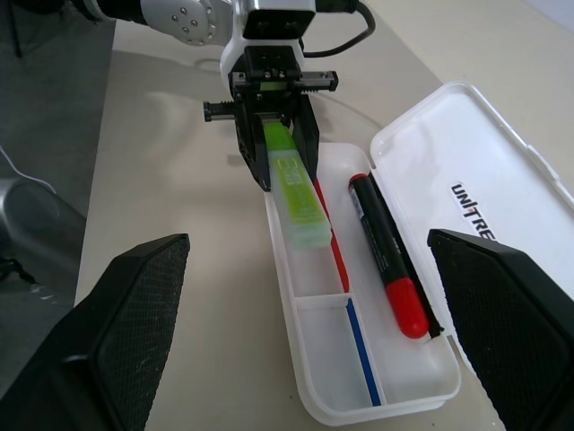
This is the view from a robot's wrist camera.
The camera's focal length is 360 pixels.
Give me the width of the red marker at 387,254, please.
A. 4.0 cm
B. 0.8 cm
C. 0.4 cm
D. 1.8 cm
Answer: D.
